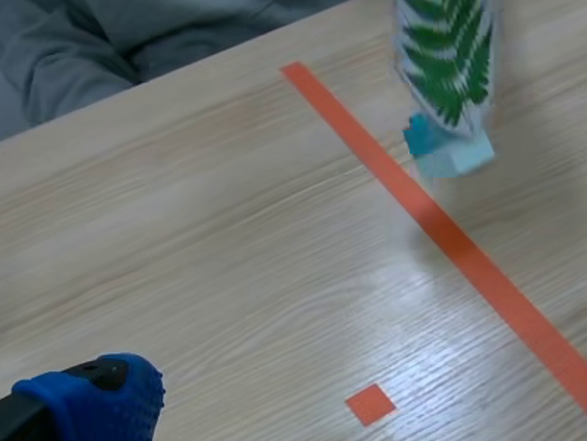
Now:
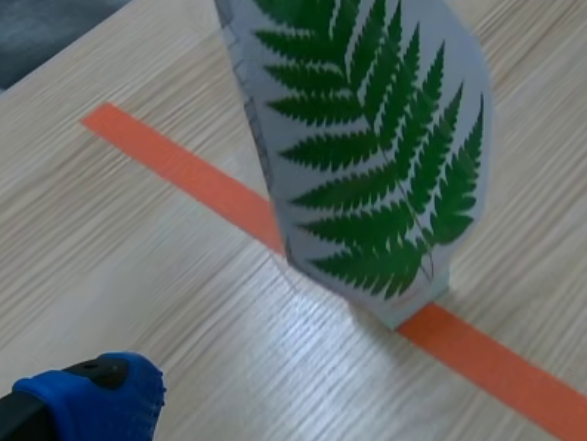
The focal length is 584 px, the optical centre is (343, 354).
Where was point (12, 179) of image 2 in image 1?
[231, 91]
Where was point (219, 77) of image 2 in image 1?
[372, 61]
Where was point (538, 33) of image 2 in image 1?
[586, 77]
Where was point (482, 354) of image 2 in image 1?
[455, 241]
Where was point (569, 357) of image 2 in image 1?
[505, 255]
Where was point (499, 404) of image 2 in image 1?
[451, 267]
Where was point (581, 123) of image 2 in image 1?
[584, 136]
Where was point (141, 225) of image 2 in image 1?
[293, 132]
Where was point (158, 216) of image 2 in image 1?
[305, 129]
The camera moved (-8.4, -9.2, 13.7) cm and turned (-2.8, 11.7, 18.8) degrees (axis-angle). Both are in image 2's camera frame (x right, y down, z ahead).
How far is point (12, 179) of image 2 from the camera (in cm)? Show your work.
Same point in image 1: (231, 91)
Lens distortion: small
Corrected for the turn = (231, 91) rotated by (2.8, -11.7, -18.8) degrees = (3, 110)
Shift in y = 110 - 179 = -69 px
Pixels from centre = 110 - 354 = -244 px
Depth = (focal length × move down - pixels from centre × move ahead) / shift = (584 × (-9.2) - (-244) × 13.7) / (-69) = (-5372.8 - (-3342.8)) / (-69) = -2030 / (-69) = 29.4 cm
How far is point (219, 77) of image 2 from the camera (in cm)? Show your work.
Same point in image 1: (372, 61)
Lens distortion: small
Corrected for the turn = (372, 61) rotated by (2.8, -11.7, -18.8) degrees = (146, 43)
Shift in x = 146 - 219 = -73 px
Pixels from centre = 146 - 343 = -197 px
Depth = (focal length × move right - pixels from centre × move ahead) / shift = (584 × (-8.4) - (-197) × 13.7) / (-73) = (-4905.6 - (-2698.9)) / (-73) = -2206.7 / (-73) = 30.2 cm
